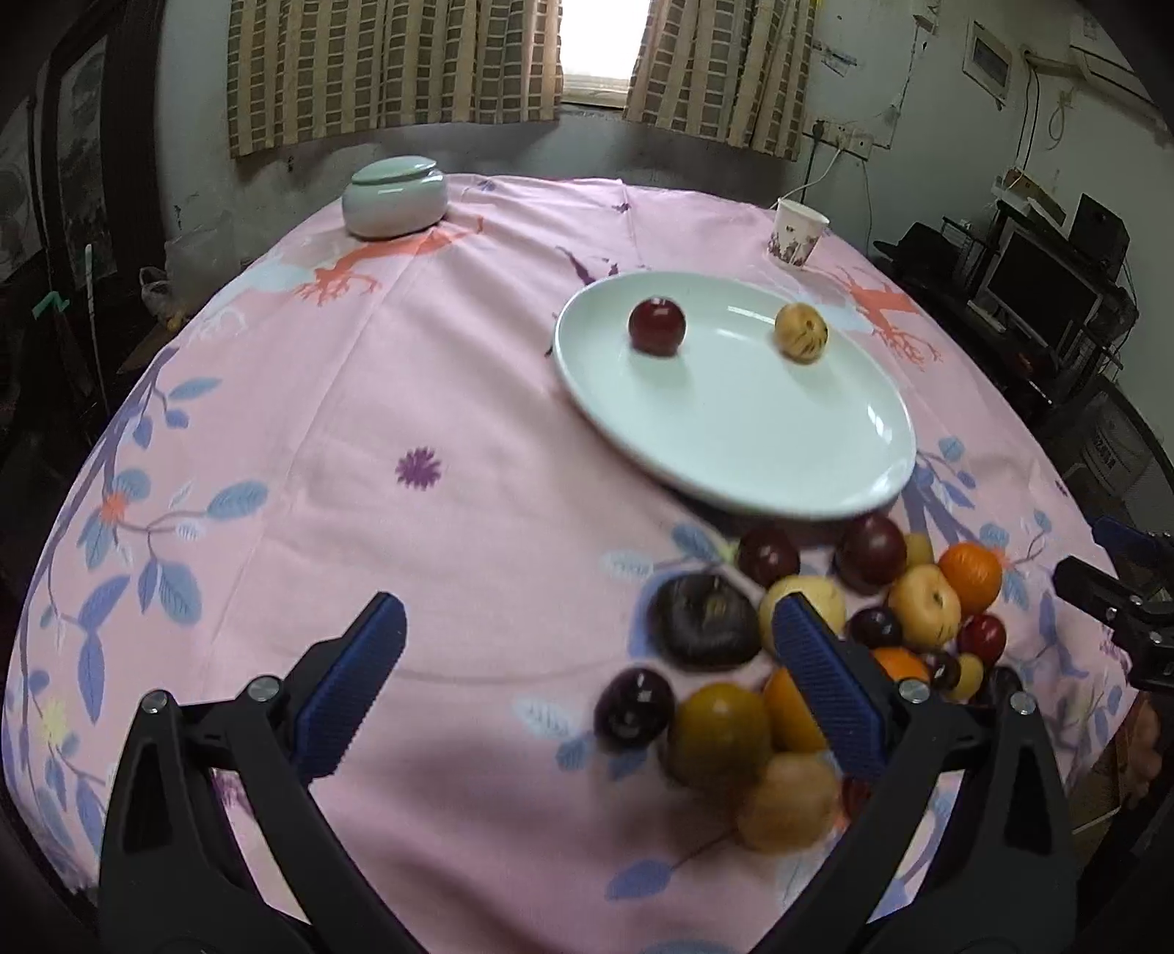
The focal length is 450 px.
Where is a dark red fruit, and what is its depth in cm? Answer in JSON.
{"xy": [657, 326], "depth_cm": 29.0}
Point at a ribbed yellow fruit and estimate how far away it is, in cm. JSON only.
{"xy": [801, 332], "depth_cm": 31.6}
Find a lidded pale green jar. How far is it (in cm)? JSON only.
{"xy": [396, 198], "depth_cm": 41.8}
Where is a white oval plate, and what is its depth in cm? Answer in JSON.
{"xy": [734, 434], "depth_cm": 26.4}
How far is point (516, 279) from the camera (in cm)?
37.8
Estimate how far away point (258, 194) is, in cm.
86.4
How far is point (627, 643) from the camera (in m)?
0.176
